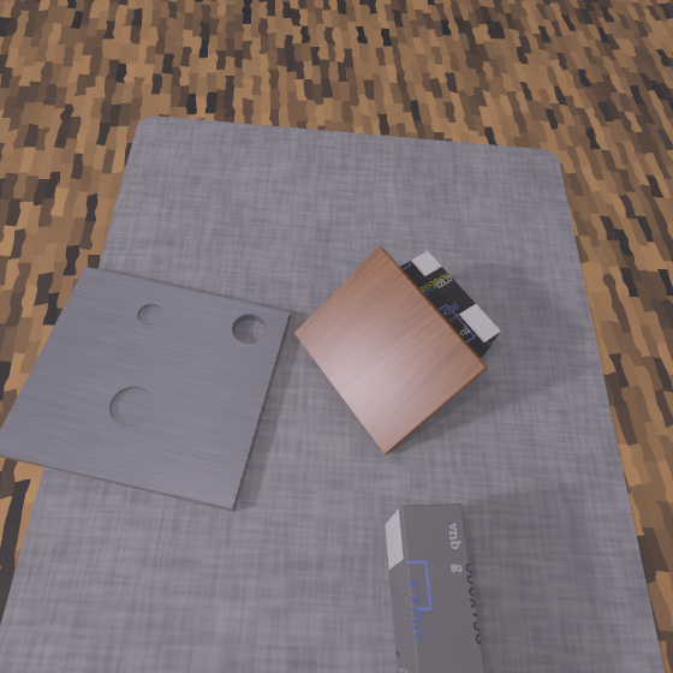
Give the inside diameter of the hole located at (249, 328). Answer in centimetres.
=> 2.7
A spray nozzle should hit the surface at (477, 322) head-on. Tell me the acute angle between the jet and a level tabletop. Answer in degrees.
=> 90
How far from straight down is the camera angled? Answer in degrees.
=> 29
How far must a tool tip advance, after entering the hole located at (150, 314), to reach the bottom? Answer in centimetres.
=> 0.4
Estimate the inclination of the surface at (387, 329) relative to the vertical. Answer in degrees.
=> 51
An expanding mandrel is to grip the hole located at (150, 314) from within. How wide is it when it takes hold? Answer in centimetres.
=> 2.0
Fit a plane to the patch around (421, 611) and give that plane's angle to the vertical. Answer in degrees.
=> 90
